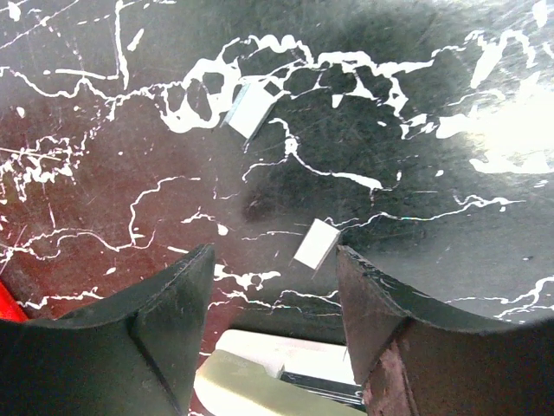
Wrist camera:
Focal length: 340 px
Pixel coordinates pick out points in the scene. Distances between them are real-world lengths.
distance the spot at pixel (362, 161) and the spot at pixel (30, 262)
24.6 cm
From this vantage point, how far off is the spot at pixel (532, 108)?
10.5 cm
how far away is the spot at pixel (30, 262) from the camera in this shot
24.2 cm
